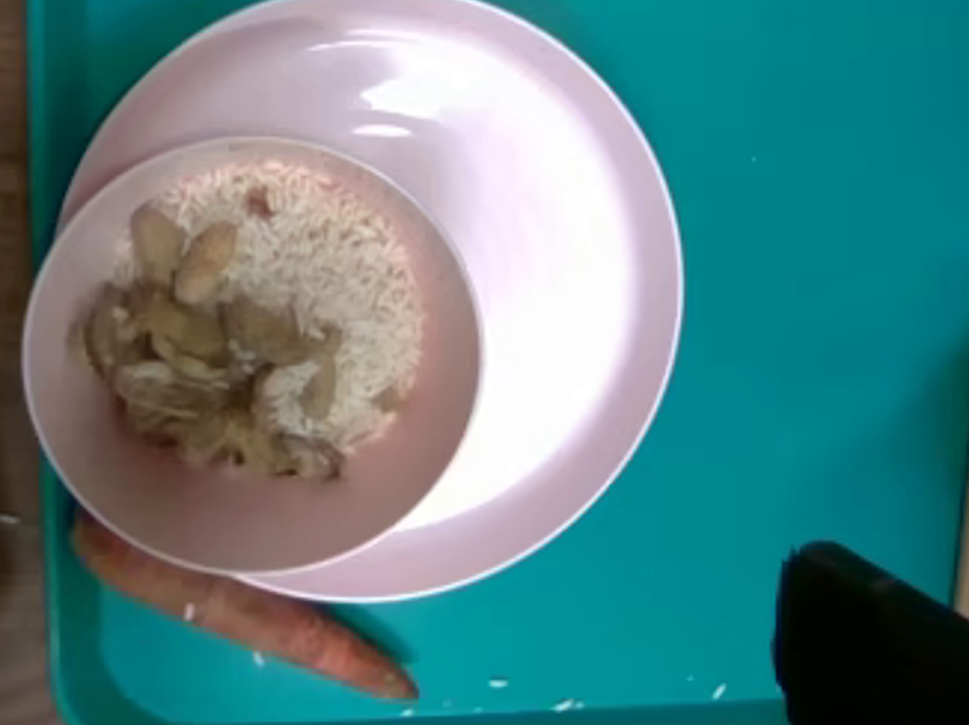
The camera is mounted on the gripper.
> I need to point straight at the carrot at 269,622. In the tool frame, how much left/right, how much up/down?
The in-plane displacement from the gripper axis to the carrot at 269,622 amounts to 3.3 cm left and 16.4 cm down.
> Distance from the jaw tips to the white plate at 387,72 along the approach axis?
In the pointing direction, the distance still to close between the jaws and the white plate at 387,72 is 20.7 cm.
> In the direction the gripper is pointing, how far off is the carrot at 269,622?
The gripper's remaining advance to be level with the carrot at 269,622 is 14.3 cm.
